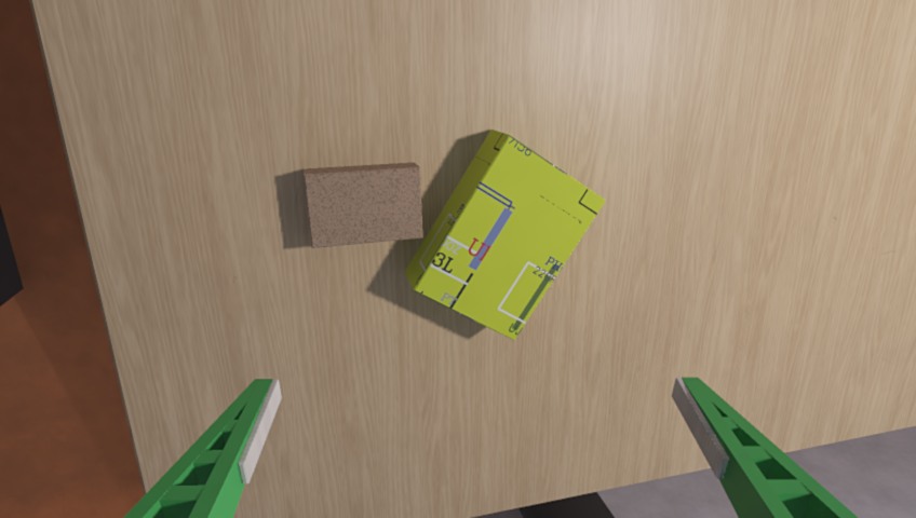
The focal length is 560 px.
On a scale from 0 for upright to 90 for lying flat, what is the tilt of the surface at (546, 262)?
90°

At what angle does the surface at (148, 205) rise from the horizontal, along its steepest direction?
0°

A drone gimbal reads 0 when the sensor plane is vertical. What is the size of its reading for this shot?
66°

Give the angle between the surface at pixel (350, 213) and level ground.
0°

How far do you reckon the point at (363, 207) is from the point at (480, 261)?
3 in

